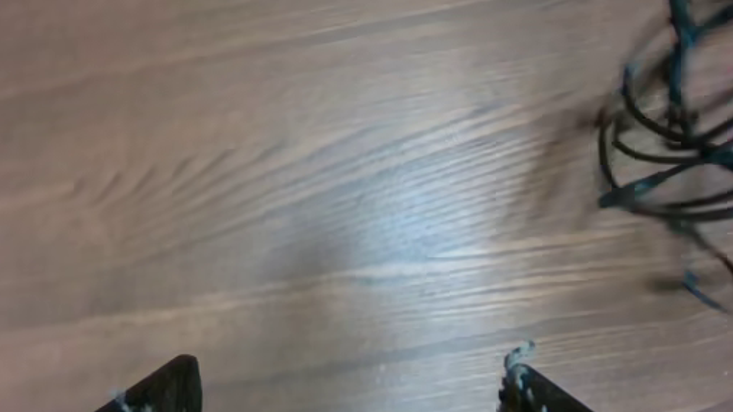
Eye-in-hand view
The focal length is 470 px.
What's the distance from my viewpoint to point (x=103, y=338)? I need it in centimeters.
About 38.8 centimeters.
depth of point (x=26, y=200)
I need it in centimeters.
About 40.1 centimeters.
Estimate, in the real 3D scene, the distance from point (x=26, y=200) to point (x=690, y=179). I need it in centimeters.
About 57.8 centimeters.
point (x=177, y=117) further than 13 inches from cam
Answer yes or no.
Yes.
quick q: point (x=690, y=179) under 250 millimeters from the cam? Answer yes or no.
No.
